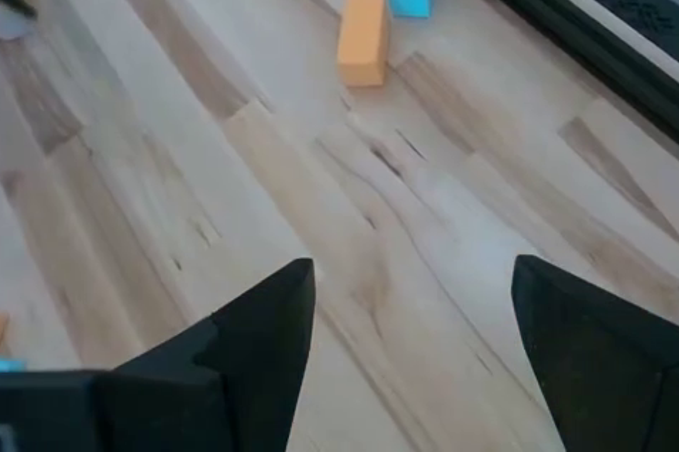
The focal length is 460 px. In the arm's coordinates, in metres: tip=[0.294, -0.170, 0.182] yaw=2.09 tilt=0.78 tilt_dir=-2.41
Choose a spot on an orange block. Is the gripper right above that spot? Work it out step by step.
Orange block: pixel (363, 23)
Spot straight below the gripper: (449, 347)
Error right in the picture ~ -0.046 m
Error up in the picture ~ 0.218 m
Picture right, in the arm's axes = (cos(yaw), sin(yaw)) = (cos(2.09), sin(2.09)) = (-0.496, 0.868)
Picture up, in the arm's axes = (-sin(yaw), cos(yaw)) = (-0.868, -0.496)
Move = error right * picture right + error up * picture up = -0.046 * (-0.496, 0.868) + 0.218 * (-0.868, -0.496) = (-0.166, -0.148) m
Target = tip + move = (0.294, -0.170) + (-0.166, -0.148) = (0.128, -0.318) m
Distance to move = sqrt((-0.166)**2 + (-0.148)**2) = 0.222 m
Lined up (within 0.02 m)? 0.222 >= 0.02, so no
